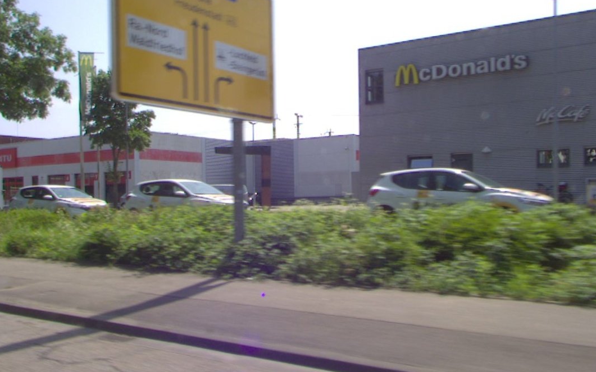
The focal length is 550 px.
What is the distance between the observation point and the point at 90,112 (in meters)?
31.8

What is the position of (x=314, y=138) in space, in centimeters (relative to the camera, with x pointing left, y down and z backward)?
(-171, -487, -5918)

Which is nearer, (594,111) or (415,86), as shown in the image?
(594,111)

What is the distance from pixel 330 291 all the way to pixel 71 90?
59.3 feet

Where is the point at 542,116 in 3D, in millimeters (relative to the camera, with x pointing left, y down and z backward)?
(-10200, -2759, -23500)

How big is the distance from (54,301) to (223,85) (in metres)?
4.17

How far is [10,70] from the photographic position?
72.6ft

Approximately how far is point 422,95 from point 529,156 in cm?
552

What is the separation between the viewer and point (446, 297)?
7.35m

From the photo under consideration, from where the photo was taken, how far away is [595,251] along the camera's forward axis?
814 cm

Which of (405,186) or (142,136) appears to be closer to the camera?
(405,186)

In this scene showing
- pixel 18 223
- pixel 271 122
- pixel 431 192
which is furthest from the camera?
pixel 18 223

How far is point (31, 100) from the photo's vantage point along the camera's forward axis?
2363 centimetres

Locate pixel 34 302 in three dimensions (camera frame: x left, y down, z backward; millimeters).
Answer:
(3763, 1605, -7699)

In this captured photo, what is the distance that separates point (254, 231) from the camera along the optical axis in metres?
10.2

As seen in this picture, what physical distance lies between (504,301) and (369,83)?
861 inches

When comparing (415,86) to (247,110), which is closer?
(247,110)

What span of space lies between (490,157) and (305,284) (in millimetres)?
18374

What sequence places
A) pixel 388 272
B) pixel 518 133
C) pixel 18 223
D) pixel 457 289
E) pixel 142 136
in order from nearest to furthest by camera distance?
pixel 457 289 < pixel 388 272 < pixel 18 223 < pixel 518 133 < pixel 142 136

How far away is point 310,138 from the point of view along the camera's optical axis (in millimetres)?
59517

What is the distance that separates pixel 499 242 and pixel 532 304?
1.59 metres

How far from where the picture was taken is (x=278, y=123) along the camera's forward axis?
10.4 metres

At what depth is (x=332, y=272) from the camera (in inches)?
342
